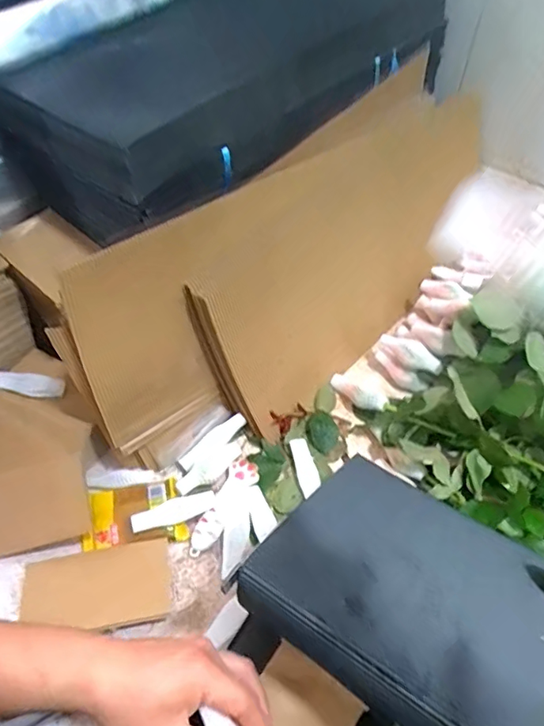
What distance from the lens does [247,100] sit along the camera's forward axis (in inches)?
20.22

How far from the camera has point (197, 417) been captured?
61.1 centimetres

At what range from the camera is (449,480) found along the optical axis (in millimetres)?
563

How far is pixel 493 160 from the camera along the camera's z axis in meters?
0.82

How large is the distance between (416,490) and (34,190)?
0.56m

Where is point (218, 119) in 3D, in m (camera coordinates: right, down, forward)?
(-0.050, -0.229, 0.485)

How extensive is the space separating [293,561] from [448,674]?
0.11 metres

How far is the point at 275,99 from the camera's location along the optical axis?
1.797 ft

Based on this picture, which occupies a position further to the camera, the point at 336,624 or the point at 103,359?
the point at 103,359

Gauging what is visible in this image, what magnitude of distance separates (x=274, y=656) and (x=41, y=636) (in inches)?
7.56

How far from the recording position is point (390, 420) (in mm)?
620

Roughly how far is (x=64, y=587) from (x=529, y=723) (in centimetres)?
45.1

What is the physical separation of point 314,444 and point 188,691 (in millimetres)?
333

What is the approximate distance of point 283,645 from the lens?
1.432ft

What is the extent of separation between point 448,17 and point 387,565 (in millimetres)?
740

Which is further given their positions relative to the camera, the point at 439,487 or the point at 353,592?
the point at 439,487

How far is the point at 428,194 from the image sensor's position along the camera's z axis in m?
0.73

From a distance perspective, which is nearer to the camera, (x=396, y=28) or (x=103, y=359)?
(x=103, y=359)

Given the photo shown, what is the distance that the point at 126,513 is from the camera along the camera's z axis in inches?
22.39

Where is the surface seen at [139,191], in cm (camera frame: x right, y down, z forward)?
(-11.7, -15.1, 45.5)

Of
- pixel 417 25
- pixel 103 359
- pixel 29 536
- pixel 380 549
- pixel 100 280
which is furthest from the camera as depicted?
pixel 417 25

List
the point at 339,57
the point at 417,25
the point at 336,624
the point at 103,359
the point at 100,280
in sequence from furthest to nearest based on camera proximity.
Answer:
the point at 417,25 > the point at 339,57 > the point at 103,359 > the point at 100,280 > the point at 336,624

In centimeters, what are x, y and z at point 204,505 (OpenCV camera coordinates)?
(-7.4, 15.7, 56.6)
